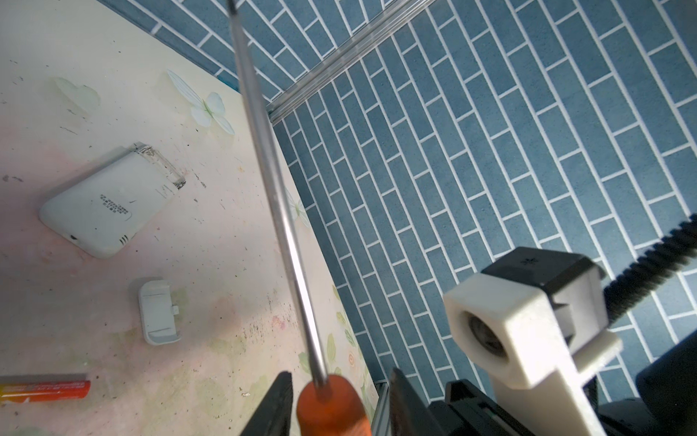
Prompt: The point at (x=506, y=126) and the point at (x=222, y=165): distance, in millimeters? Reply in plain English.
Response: Around 546 millimetres.

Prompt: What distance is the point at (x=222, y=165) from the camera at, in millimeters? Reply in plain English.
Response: Estimated at 395 millimetres.

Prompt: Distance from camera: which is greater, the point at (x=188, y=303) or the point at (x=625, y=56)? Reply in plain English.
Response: My answer is the point at (x=625, y=56).

